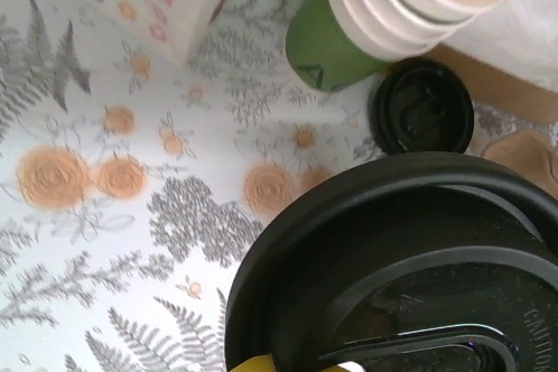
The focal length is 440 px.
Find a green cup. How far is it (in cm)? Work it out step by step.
Location: (327, 61)
Endpoints: (301, 7), (353, 83)
Size in the image = √((353 − 301)² + (83 − 7)²) = 92 px
Real size ≈ 6.2 cm
Distance = focal length × real size / size in the image = 440 × 6.2 / 92 = 29.7 cm
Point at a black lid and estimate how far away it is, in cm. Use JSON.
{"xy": [421, 107], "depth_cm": 37.5}
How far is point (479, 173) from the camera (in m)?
0.08
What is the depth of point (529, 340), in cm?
9.5
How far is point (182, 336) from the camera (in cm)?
30.0
